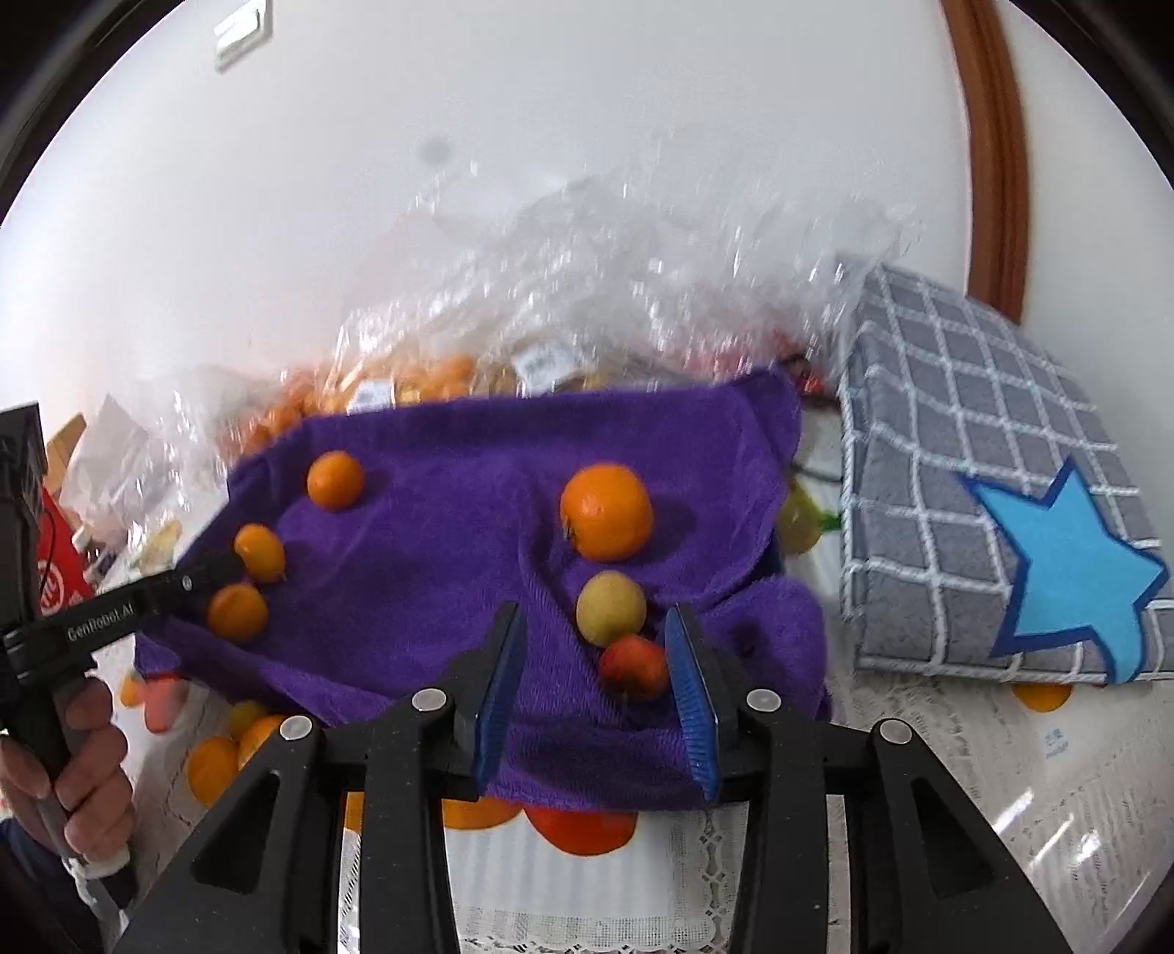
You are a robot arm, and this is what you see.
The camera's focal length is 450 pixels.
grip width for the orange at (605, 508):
4 cm
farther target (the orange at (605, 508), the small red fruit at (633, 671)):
the orange
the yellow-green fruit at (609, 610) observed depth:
16 cm
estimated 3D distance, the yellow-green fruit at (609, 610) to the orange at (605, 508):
4 cm
